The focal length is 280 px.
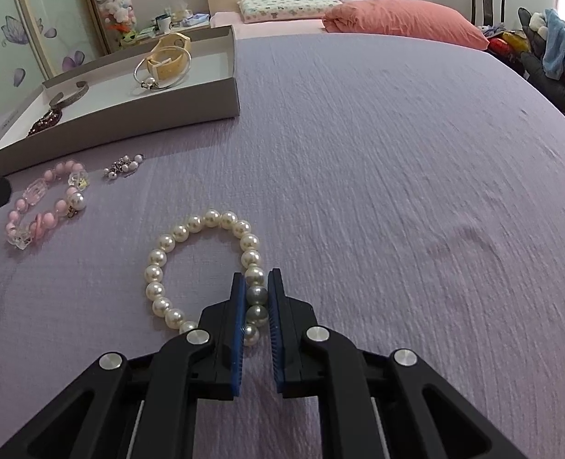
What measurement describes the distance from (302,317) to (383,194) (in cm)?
10.2

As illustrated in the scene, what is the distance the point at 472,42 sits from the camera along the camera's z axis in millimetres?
847

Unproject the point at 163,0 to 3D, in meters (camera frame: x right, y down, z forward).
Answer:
(-0.830, -1.663, 1.434)

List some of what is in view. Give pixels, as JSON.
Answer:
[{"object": "white pearl bracelet", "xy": [165, 247]}]

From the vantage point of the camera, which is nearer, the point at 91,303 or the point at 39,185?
the point at 91,303

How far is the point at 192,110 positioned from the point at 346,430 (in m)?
0.217

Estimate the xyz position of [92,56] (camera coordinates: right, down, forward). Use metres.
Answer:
(-1.324, -1.214, 1.394)

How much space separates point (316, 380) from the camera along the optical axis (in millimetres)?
66

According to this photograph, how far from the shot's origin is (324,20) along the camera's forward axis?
120.5cm

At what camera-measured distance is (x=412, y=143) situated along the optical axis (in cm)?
19.0

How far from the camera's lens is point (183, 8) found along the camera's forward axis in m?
1.498

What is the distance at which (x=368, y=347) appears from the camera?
0.112 m

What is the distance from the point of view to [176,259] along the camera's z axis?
0.140m

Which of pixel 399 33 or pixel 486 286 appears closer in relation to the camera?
pixel 486 286

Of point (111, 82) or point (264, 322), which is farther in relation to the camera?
point (111, 82)

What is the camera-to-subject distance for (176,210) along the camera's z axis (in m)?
0.159

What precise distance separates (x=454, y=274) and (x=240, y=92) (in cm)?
22.7
